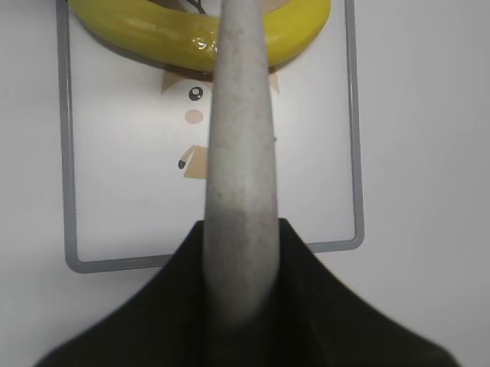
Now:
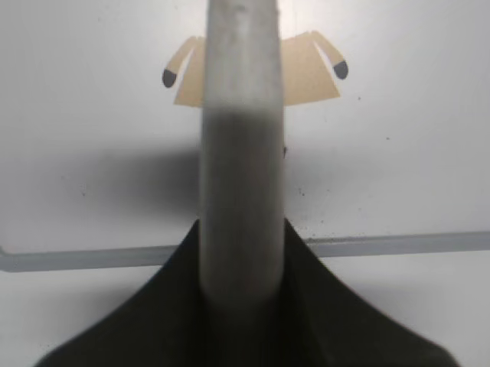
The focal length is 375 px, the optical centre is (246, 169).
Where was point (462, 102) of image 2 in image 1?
[321, 176]
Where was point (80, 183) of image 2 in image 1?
[129, 220]
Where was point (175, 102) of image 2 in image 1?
[184, 176]
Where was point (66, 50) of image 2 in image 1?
[128, 150]
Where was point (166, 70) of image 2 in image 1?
[180, 160]
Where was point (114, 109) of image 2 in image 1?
[152, 180]
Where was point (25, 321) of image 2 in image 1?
[81, 311]
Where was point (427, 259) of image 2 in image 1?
hidden
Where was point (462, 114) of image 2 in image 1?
[322, 181]
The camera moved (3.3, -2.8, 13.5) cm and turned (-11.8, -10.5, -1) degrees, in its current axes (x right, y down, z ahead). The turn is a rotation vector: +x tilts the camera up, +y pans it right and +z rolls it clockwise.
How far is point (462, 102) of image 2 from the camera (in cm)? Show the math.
Match in image 1: (321, 176)
Lens distortion: small
Without the rotation = (321, 176) rotated by (11.8, 10.5, 1) degrees = (399, 98)
Parallax in x = 399 − 462 = -63 px
Pixels from centre = 399 − 246 = 153 px
Depth = (focal length × move right − pixels from centre × move ahead) ÷ parallax = (375 × 3.3 − 153 × 13.5) ÷ (-63) = (1237.5 − 2065.5) ÷ (-63) = -828 ÷ (-63) = 13.1 cm
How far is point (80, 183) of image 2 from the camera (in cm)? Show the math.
Match in image 1: (129, 220)
Lens distortion: small
Without the rotation = (129, 220) rotated by (11.8, 10.5, 1) degrees = (202, 140)
Parallax in x = 202 − 80 = 122 px
Pixels from centre = 202 − 246 = -44 px
Depth = (focal length × move right − pixels from centre × move ahead) ÷ parallax = (375 × 3.3 − (-44) × 13.5) ÷ 122 = (1237.5 − (-594)) ÷ 122 = 1831.5 ÷ 122 = 15.0 cm
